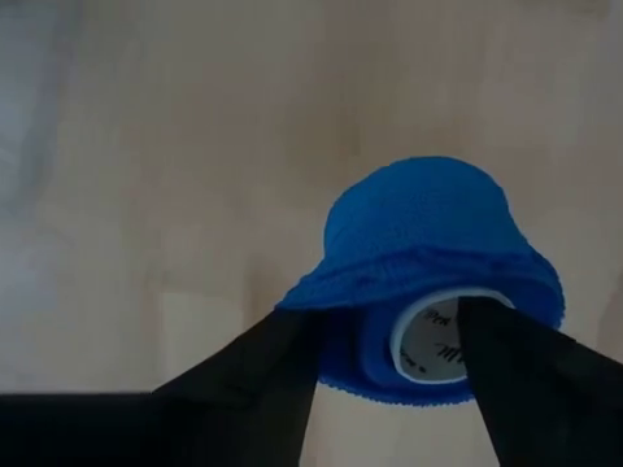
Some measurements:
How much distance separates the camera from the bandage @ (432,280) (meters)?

0.088 m from the camera.

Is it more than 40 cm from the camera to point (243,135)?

no

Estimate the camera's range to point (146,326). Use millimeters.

Around 220 mm.

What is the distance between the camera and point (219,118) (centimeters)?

18.0 cm, roughly.

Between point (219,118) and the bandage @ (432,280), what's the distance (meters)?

Roughly 0.126 m.

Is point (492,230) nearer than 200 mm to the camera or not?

yes

